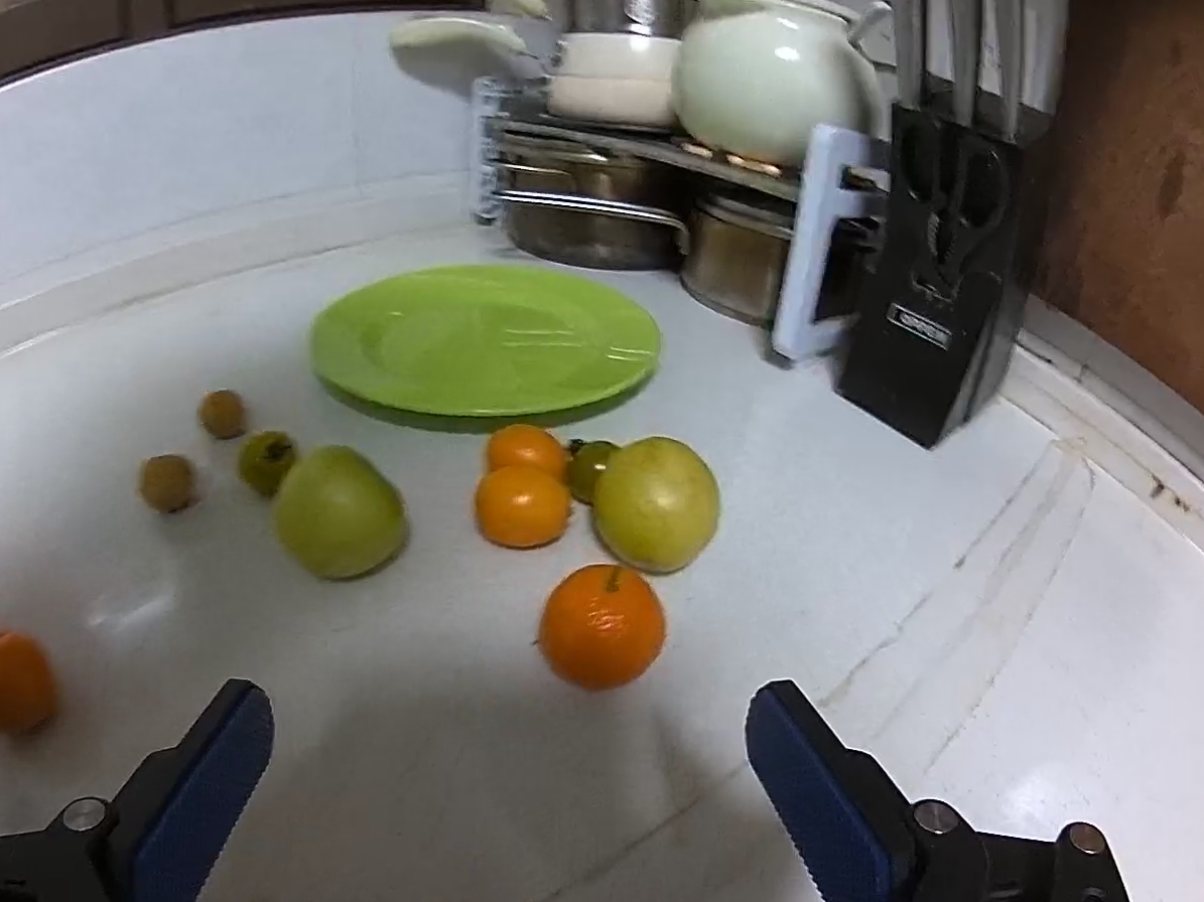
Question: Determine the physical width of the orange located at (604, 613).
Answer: 4.0 centimetres

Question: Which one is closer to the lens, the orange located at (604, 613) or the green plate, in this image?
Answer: the orange

